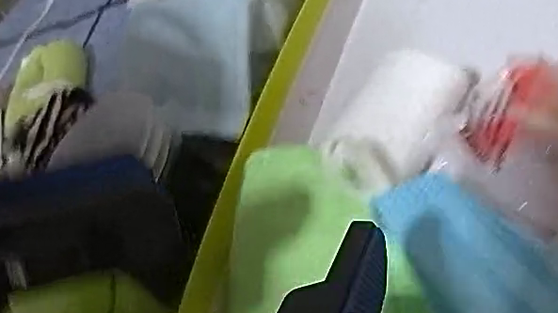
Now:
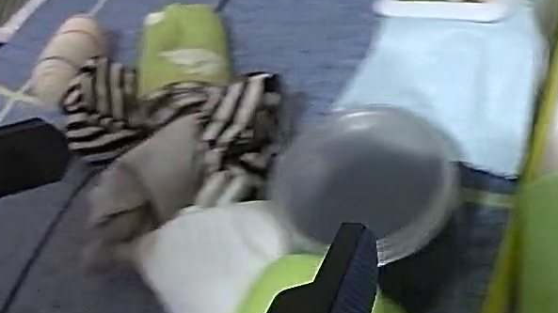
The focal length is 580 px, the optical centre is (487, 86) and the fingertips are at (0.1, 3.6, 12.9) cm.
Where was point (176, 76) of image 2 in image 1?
[26, 110]
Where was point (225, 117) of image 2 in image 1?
[36, 136]
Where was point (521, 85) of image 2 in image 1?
[237, 45]
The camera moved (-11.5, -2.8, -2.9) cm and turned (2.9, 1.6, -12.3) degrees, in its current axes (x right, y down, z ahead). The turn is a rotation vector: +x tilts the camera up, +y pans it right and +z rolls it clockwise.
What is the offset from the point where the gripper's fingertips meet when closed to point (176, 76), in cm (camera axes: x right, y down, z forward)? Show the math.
In image 1: (26, 110)
Lens distortion: too large to triangulate
Depth ≈ 29.9 cm
Right of the camera ≈ -17.8 cm
Down from the camera ≈ -0.6 cm
Offset = (right, down, depth) - fingertips = (-17.8, -0.6, 29.9) - (0.1, 3.6, 12.9) = (-17.9, -4.2, 17.0) cm
If I closed now, would that point be between the fingertips? no
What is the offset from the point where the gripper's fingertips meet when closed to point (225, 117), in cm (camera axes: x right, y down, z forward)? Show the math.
In image 1: (36, 136)
Lens distortion: too large to triangulate
Depth ≈ 25.0 cm
Right of the camera ≈ -12.2 cm
Down from the camera ≈ 1.5 cm
Offset = (right, down, depth) - fingertips = (-12.2, 1.5, 25.0) - (0.1, 3.6, 12.9) = (-12.3, -2.1, 12.1) cm
If I closed now, would that point be between the fingertips? no
